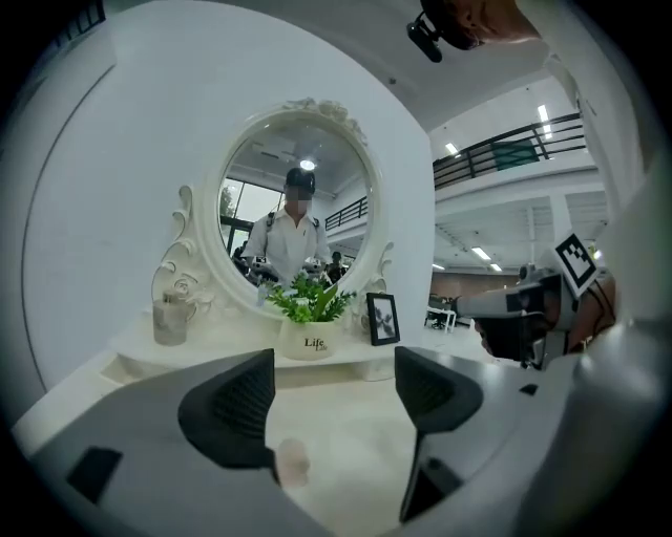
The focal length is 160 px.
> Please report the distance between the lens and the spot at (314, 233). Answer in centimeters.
Approx. 46.3 centimeters.
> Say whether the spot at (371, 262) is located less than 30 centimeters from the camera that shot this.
Nope.
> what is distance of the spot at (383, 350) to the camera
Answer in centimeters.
Approx. 40.3 centimeters.
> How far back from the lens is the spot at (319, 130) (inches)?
Approx. 17.6 inches.
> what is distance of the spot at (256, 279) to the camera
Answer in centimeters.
Approx. 38.0 centimeters.
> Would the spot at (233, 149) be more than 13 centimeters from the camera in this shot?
Yep.
